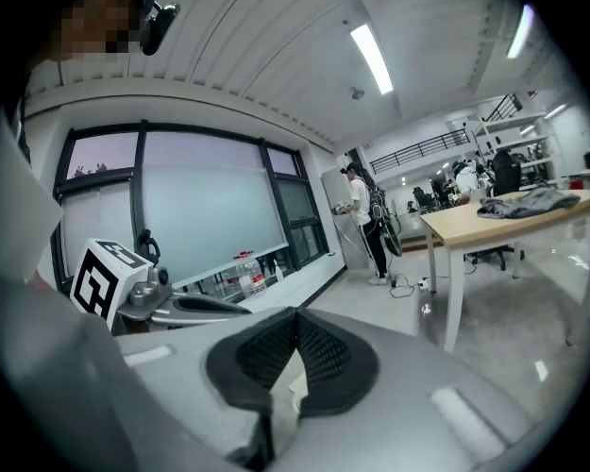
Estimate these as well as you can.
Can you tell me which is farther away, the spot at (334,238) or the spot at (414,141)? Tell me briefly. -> My answer is the spot at (414,141).
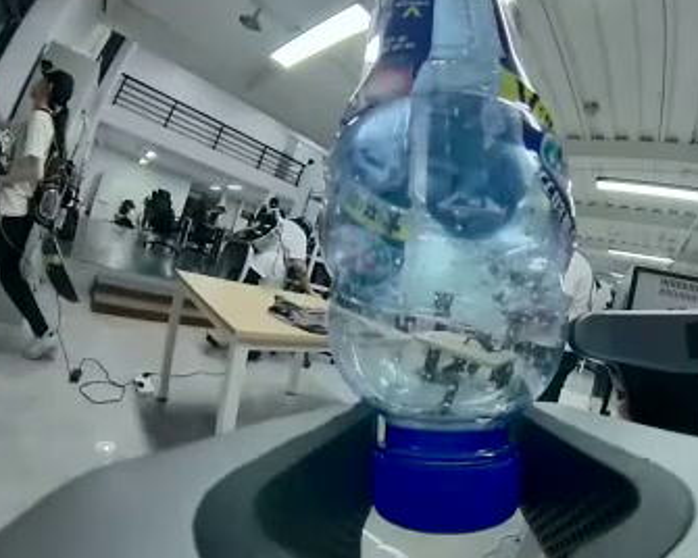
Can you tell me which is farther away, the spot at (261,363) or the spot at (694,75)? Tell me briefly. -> My answer is the spot at (261,363).
